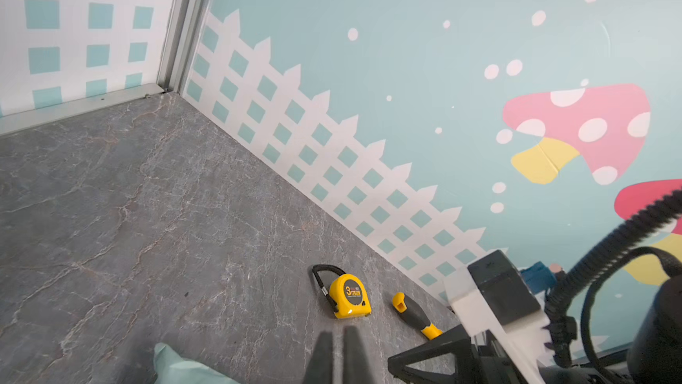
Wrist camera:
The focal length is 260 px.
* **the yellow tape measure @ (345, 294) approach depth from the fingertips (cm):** 20.9
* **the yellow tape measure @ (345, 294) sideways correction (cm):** right: 1.5
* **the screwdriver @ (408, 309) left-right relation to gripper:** right
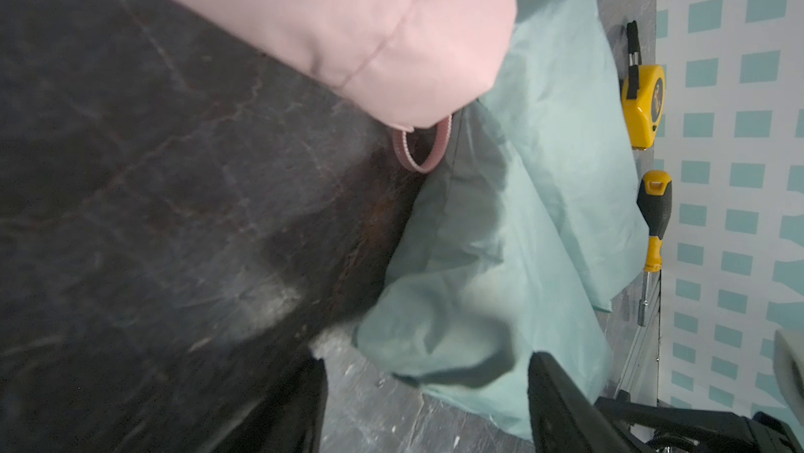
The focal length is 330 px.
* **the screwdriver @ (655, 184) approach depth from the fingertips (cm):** 25.5
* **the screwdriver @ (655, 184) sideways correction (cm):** right: 24.6
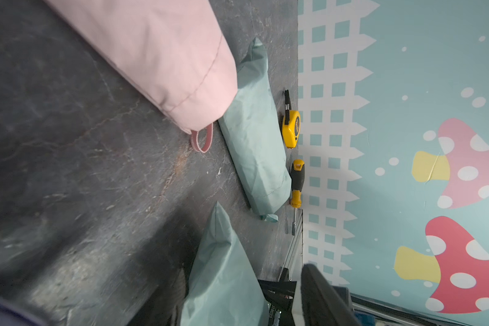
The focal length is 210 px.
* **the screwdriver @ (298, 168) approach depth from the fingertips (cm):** 34.6
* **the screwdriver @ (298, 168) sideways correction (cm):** right: 12.9
